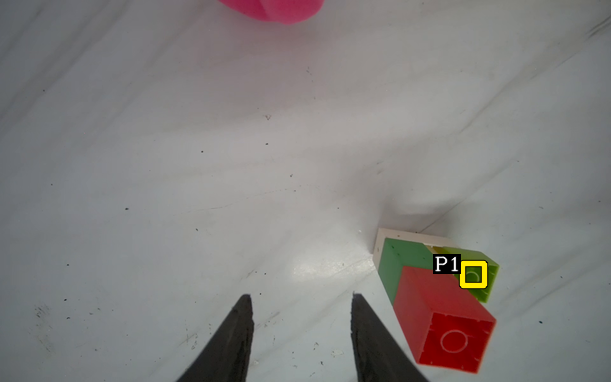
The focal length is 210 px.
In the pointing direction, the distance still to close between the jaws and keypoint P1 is 55 millimetres.
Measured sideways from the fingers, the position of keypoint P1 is 130 millimetres to the right.
